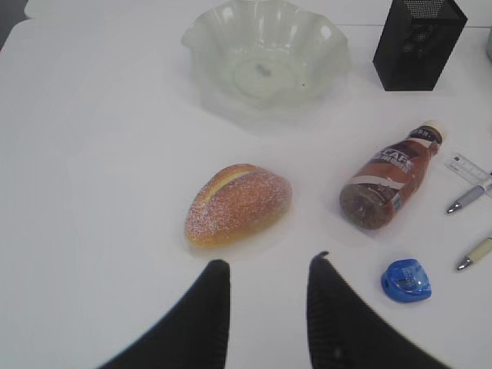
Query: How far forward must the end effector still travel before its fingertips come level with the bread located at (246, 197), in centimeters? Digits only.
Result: 22.7
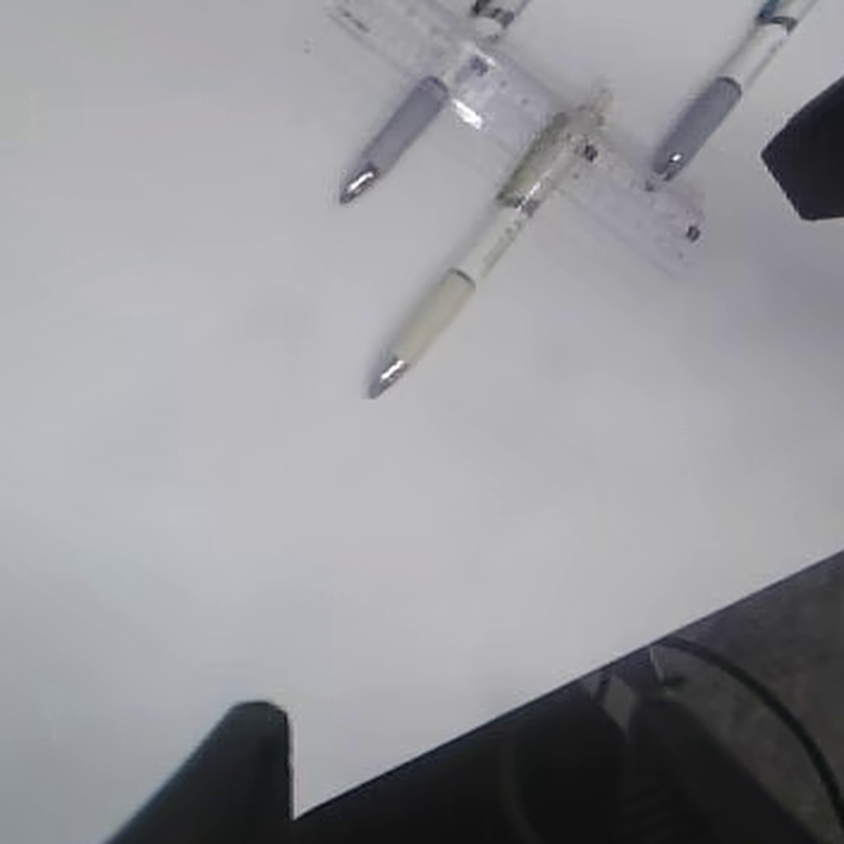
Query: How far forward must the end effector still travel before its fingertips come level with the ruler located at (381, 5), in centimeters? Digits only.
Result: 35.2
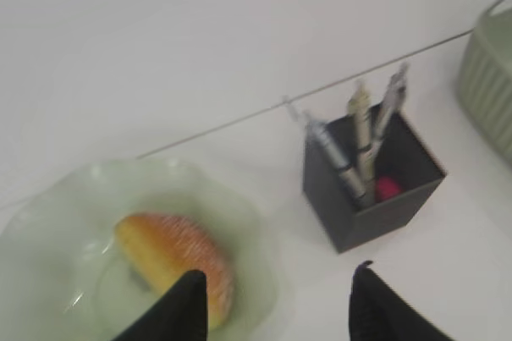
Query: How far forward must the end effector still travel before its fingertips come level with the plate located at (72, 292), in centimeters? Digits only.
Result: 19.7
